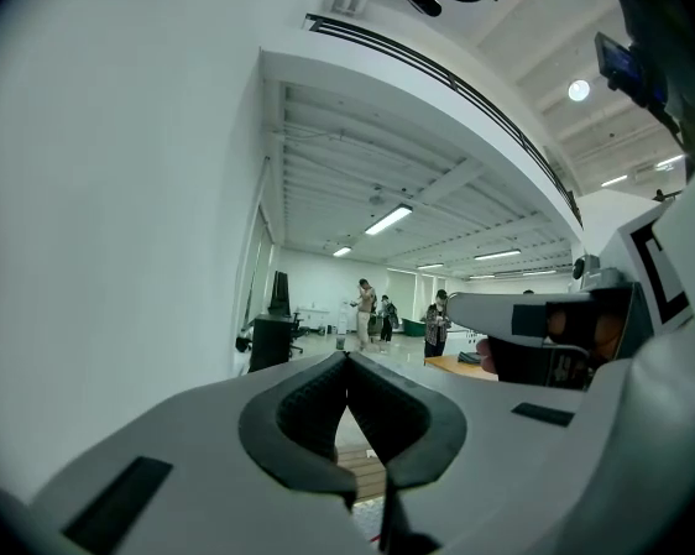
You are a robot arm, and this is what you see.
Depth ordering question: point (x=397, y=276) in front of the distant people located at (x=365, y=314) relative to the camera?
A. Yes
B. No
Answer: B
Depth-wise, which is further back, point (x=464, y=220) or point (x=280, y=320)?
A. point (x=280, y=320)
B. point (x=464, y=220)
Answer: B
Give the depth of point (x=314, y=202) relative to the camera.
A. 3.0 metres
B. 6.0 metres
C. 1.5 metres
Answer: A
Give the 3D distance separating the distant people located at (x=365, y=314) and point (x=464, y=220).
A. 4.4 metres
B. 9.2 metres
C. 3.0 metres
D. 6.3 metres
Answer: C
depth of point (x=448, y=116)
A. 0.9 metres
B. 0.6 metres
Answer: A
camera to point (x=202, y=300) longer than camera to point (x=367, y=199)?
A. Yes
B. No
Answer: B
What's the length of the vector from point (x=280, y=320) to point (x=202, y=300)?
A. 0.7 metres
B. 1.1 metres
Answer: B
